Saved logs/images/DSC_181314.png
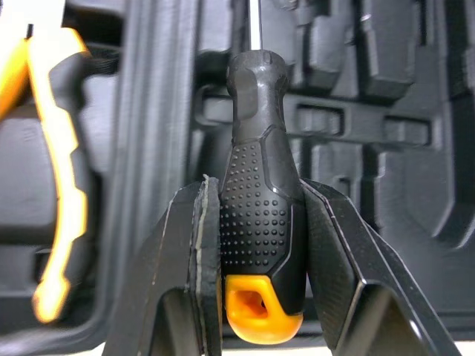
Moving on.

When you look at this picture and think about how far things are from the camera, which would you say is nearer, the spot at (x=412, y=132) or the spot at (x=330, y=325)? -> The spot at (x=330, y=325) sits closer.
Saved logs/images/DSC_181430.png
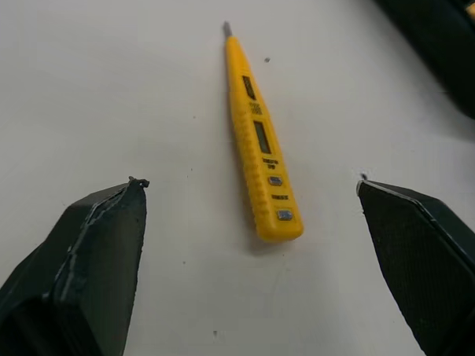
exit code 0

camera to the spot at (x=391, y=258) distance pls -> Looks like 81 millimeters.
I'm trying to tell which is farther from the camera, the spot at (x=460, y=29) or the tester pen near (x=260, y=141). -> The spot at (x=460, y=29) is more distant.
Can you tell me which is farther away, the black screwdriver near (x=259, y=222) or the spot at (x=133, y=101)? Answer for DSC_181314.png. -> The spot at (x=133, y=101) sits farther back.
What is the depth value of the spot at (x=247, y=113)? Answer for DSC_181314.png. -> Depth: 89 millimeters.
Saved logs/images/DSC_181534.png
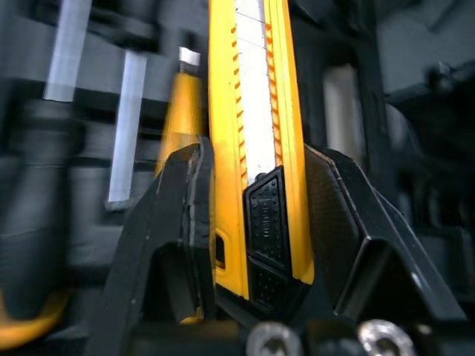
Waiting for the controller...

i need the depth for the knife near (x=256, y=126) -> 98 millimeters from the camera.
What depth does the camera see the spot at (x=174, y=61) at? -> Somewhere near 157 millimeters.
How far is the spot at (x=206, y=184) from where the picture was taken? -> About 71 millimeters from the camera.
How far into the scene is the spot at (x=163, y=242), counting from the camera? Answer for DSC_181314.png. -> 62 millimeters, roughly.
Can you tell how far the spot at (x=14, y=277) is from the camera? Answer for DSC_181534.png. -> Estimated at 107 millimeters.
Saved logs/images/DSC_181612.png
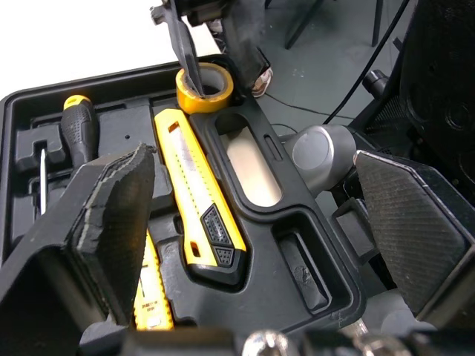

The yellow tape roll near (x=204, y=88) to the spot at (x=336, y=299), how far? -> About 187 millimeters.
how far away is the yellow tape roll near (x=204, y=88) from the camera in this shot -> Estimated at 246 millimeters.
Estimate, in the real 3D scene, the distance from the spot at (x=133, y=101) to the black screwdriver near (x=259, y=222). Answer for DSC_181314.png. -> roughly 75 millimeters
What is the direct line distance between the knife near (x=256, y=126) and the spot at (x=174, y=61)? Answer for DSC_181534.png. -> 85 millimeters
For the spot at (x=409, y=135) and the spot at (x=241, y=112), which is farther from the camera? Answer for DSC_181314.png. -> The spot at (x=409, y=135) is deeper.
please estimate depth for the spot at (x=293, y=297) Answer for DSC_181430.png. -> Roughly 122 millimeters from the viewpoint.
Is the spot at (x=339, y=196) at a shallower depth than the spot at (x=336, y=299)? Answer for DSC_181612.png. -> no
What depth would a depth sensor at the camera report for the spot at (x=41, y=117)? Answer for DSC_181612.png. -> Looks like 230 millimeters.
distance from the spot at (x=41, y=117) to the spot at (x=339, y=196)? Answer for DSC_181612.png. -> I'd say 353 millimeters.
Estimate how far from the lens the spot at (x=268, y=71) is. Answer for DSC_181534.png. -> Its depth is about 104 millimeters.
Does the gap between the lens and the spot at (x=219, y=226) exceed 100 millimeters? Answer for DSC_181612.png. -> yes
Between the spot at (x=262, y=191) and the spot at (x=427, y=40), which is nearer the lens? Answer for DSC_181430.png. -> Looks like the spot at (x=262, y=191).
